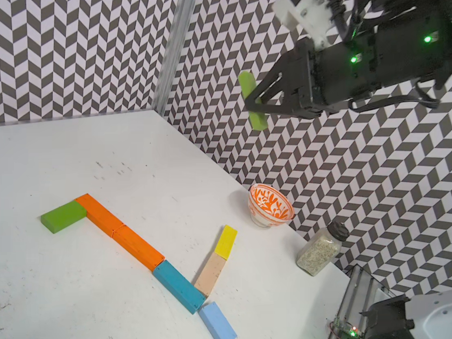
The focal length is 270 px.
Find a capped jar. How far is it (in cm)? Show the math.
Location: (319, 251)
Edges: (303, 270), (343, 224)
Apparent size = √((343 − 303)² + (270 − 224)²) = 61 px
Actual size ≈ 11.8 cm
Depth = focal length × actual size / apparent size = 270 × 11.8 / 61 = 52.2 cm
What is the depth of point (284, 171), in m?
0.715
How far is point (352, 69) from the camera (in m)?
0.280
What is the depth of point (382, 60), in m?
0.263
